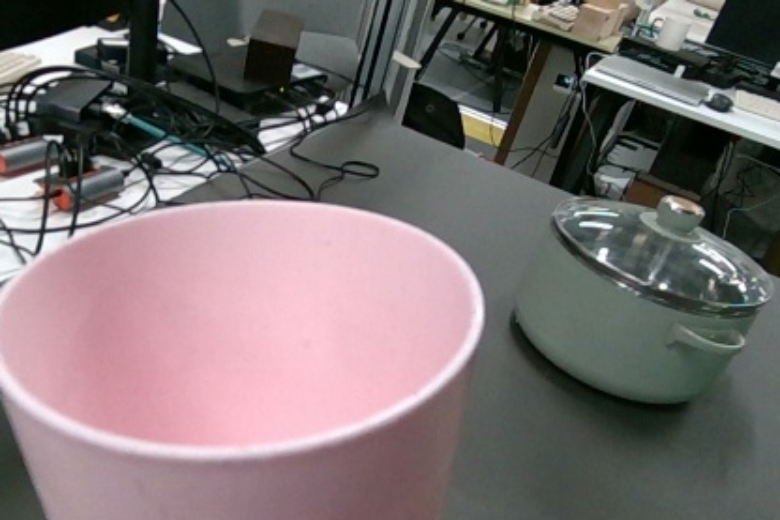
> Is the pot small enough across to fit a 10 cm opening? Reply YES or NO.
NO
> Estimate the distance that separates the pink cup at pixel [233, 380] and the pot at pixel [636, 299]. In cm, please. A rough figure will do.
66 cm
> Which of these two is further from the camera: the pot, the pink cup?
The pot
